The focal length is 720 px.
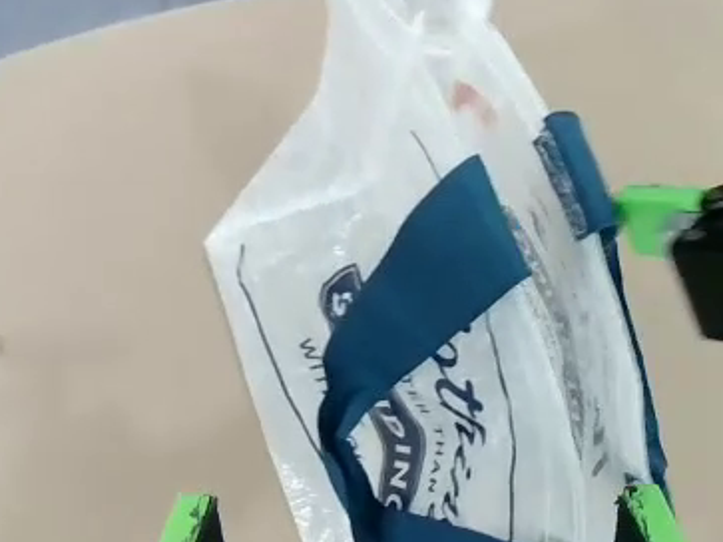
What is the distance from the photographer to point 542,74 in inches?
20.91

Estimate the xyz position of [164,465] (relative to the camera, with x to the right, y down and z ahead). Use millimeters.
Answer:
(-126, 119, 431)

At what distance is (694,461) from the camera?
515 millimetres

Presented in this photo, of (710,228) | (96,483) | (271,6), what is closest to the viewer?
(710,228)

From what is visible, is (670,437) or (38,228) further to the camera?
(670,437)

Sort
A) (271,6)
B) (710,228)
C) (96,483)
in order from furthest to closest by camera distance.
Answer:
(271,6) → (96,483) → (710,228)

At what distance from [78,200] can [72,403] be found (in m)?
0.128

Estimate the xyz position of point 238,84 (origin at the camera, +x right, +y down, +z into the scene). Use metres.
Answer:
(-0.085, -0.126, 0.477)

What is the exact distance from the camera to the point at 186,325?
0.447 metres

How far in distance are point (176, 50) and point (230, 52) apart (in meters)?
0.037

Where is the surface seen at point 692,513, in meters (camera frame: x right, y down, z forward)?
(0.261, 0.191, 0.509)

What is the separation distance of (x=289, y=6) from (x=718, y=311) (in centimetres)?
40.9

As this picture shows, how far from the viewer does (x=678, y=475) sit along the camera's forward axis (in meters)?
0.511

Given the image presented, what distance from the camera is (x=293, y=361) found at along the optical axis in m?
0.443

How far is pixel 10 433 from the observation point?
1.352 feet

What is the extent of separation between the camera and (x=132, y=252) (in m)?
0.446

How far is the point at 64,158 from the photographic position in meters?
0.445

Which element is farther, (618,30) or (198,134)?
(618,30)

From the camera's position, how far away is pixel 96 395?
428 millimetres

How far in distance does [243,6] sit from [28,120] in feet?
0.546

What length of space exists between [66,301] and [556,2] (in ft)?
1.403

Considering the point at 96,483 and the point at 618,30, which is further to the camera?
the point at 618,30

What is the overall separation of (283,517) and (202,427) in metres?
0.077
